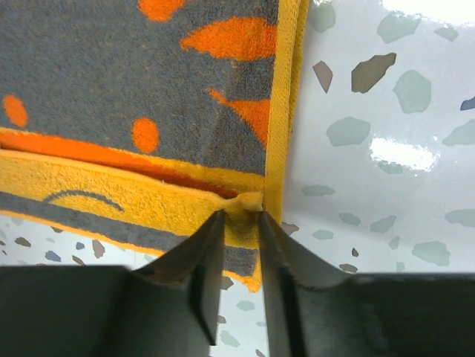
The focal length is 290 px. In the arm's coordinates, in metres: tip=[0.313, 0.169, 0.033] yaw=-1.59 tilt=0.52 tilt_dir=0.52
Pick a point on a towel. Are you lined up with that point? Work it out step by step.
Towel: pixel (147, 113)
Where the gripper would land: (244, 211)
Offset right in the image ≈ -0.057 m
Offset up in the image ≈ 0.047 m
Image right, in the arm's axes = (cos(yaw), sin(yaw)) = (cos(-1.59), sin(-1.59)) = (-0.019, -1.000)
Image up, in the arm's axes = (-sin(yaw), cos(yaw)) = (1.000, -0.019)
Move = offset right × image right + offset up × image up = -0.057 × (-0.019, -1.000) + 0.047 × (1.000, -0.019) = (0.048, 0.056) m
New position = tip + move = (0.313, 0.169) + (0.048, 0.056) = (0.361, 0.225) m
Distance to move = √(0.048² + 0.056²) = 0.074 m
Lined up (within 0.02 m)? 0.074 ≥ 0.02, so no
